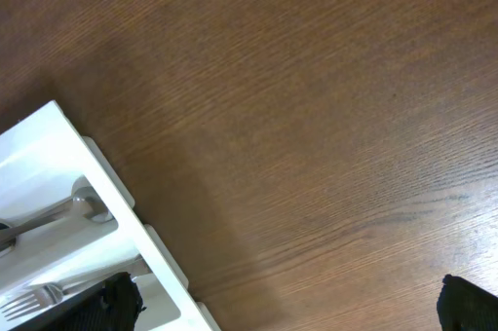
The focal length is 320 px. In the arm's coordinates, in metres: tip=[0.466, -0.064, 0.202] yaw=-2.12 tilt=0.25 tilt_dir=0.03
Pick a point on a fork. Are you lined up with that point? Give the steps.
Fork: pixel (48, 293)
Spot straight below the gripper: (318, 163)
Gap right in the image ~ -0.293 m
Gap up in the image ~ -0.152 m
Image right, in the arm's axes = (cos(yaw), sin(yaw)) = (cos(-2.12), sin(-2.12)) = (-0.522, -0.853)
Image up, in the arm's axes = (-sin(yaw), cos(yaw)) = (0.853, -0.522)
Move = gap right * image right + gap up * image up = -0.293 * (-0.522, -0.853) + (-0.152) * (0.853, -0.522) = (0.023, 0.329) m
Target = tip + move = (0.466, -0.064) + (0.023, 0.329) = (0.489, 0.265) m
Length of the move = sqrt(0.023**2 + 0.329**2) = 0.330 m
Lined up (within 0.02 m)? 0.330 >= 0.02, so no
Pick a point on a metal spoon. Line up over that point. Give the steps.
Metal spoon: pixel (85, 204)
Spot straight below the gripper: (318, 163)
Gap right in the image ~ -0.233 m
Gap up in the image ~ -0.046 m
Image right, in the arm's axes = (cos(yaw), sin(yaw)) = (cos(-2.12), sin(-2.12)) = (-0.522, -0.853)
Image up, in the arm's axes = (-sin(yaw), cos(yaw)) = (0.853, -0.522)
Move = gap right * image right + gap up * image up = -0.233 * (-0.522, -0.853) + (-0.046) * (0.853, -0.522) = (0.082, 0.223) m
Target = tip + move = (0.466, -0.064) + (0.082, 0.223) = (0.548, 0.159) m
Length of the move = sqrt(0.082**2 + 0.223**2) = 0.238 m
Lined up to begin with (within 0.02 m)? 0.238 >= 0.02, so no
